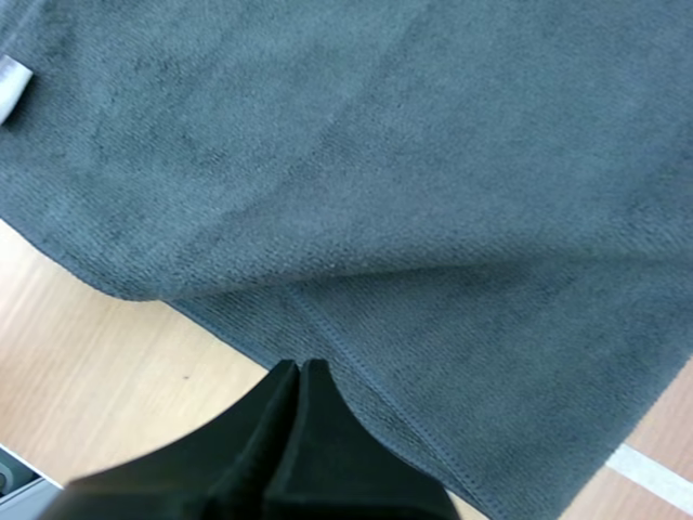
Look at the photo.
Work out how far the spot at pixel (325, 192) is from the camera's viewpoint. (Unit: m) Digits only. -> 0.181
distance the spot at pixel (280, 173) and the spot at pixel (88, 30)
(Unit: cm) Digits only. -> 12.1
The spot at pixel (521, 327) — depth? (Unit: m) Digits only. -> 0.175
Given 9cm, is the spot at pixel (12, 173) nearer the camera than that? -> No
